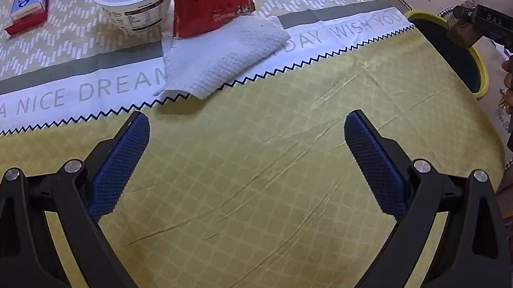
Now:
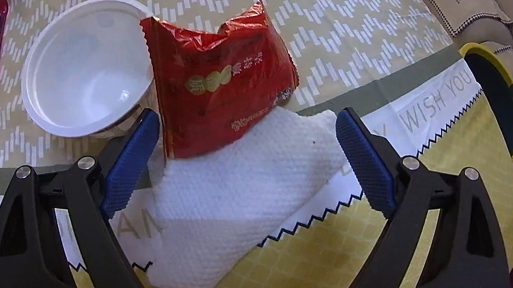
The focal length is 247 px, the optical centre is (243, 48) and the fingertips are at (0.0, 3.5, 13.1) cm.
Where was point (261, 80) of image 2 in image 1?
out of view
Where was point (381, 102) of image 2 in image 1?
[314, 20]
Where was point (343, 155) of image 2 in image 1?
[285, 34]
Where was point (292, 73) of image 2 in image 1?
out of view
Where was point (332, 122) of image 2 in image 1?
[276, 20]
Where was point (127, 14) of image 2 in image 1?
out of view
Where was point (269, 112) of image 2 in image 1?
[235, 17]
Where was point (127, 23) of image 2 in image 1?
out of view
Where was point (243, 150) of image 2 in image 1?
[219, 31]
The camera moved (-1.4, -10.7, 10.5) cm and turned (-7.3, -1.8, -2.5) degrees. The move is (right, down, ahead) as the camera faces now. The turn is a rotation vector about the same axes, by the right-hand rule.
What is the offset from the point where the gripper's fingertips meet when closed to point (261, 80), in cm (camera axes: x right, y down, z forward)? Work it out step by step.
Match in image 1: out of view, so can't triangulate
Depth by eye ≈ 13.5 cm
Right of the camera = (x - centre x) × depth / focal length = (261 - 243) × 13.5 / 247 = 1.0 cm
Down from the camera = (y - centre y) × depth / focal length = (80 - 48) × 13.5 / 247 = 1.7 cm
From the fingertips = (right, down, depth) - fingertips = (1.0, 1.7, 13.5) - (0.0, 3.5, 13.1) = (1.0, -1.8, 0.4) cm
Would closing now pinch that exact spot? maybe
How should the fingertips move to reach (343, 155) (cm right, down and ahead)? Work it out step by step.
Match in image 1: (285, 34)
Lens distortion: too large to triangulate
Depth by eye ≈ 14.3 cm
Right of the camera ≈ 6.6 cm
Down from the camera ≈ 7.2 cm
From the fingertips = (right, down, depth) - fingertips = (6.6, 7.2, 14.3) - (0.0, 3.5, 13.1) = (6.6, 3.7, 1.2) cm
Would closing now pinch that exact spot? no
